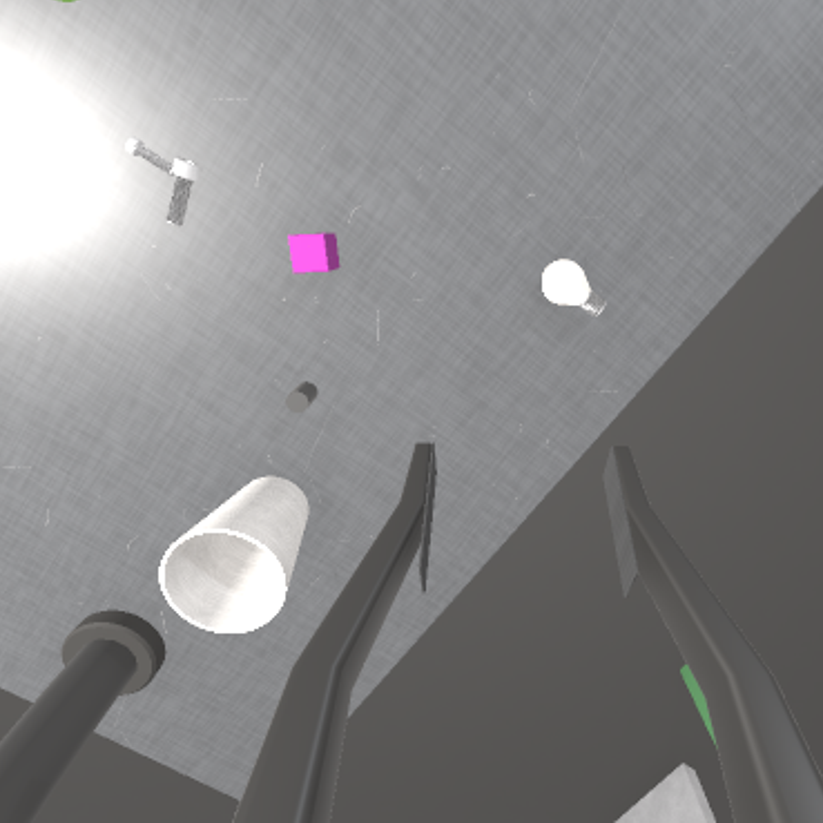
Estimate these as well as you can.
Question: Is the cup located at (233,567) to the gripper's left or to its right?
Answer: left

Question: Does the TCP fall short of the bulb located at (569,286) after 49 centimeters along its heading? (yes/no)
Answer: No.

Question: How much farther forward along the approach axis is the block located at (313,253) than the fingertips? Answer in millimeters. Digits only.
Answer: 268

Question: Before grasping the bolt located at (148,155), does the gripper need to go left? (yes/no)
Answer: Yes.

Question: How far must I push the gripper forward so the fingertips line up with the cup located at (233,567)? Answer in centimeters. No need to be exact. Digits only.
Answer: 13

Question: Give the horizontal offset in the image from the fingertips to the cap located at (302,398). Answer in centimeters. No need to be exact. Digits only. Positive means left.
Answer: +16

